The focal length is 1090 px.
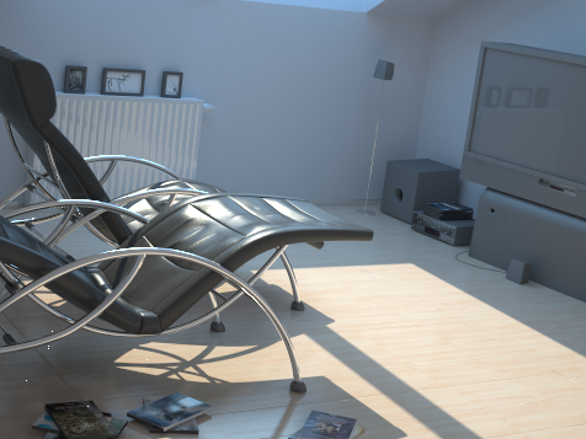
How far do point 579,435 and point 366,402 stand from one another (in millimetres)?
908

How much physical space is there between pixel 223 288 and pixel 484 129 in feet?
7.77

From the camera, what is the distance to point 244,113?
7951 mm

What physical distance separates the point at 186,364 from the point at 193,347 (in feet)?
0.76

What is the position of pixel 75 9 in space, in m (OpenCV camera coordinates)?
(-1.42, -1.38, 7.08)

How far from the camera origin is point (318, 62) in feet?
26.8

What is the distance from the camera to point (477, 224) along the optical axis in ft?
24.4

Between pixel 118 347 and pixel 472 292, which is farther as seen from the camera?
pixel 472 292

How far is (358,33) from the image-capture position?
326 inches

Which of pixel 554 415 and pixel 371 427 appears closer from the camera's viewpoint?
pixel 371 427

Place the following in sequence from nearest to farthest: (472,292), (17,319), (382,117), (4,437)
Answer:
1. (4,437)
2. (17,319)
3. (472,292)
4. (382,117)

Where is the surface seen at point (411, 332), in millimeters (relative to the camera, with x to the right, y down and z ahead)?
(621, 592, 5741)

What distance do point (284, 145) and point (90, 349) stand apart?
3588mm

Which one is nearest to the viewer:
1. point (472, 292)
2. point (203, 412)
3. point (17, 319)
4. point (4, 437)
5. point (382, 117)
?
point (4, 437)

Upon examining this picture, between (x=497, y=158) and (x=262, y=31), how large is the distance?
1.92 meters

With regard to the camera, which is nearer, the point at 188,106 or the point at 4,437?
the point at 4,437

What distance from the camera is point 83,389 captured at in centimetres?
448

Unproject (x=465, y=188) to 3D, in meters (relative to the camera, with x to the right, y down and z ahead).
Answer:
(1.32, -0.24, 8.38)

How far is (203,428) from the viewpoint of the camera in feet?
14.0

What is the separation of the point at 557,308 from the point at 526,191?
3.03 feet

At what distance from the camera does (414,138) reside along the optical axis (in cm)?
884

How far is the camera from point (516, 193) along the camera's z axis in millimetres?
7191

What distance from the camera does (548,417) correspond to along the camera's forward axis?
4.84 meters
